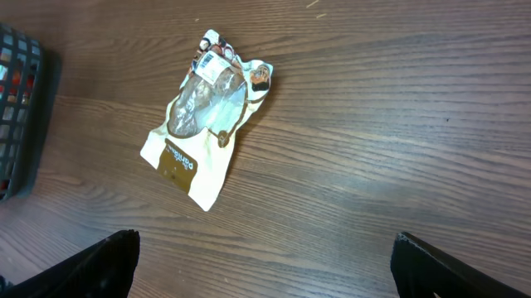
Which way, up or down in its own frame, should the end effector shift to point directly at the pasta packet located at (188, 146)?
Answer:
To aim directly at the pasta packet located at (188, 146), the end effector must shift, in its own frame, down.
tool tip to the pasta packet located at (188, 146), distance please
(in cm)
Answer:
About 32.1 cm from the pasta packet located at (188, 146).
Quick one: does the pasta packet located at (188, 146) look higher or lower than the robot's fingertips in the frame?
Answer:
The pasta packet located at (188, 146) is higher in the frame.
